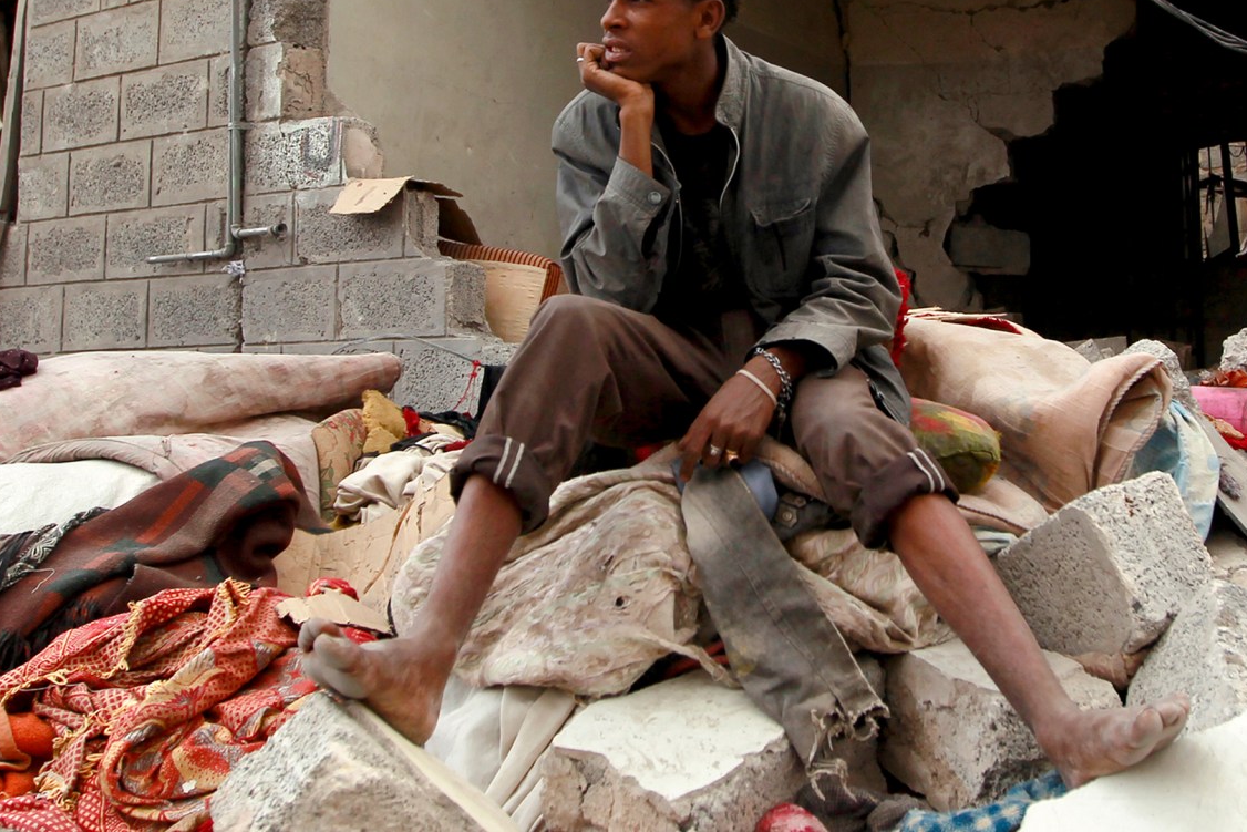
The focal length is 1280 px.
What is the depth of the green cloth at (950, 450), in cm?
254.7
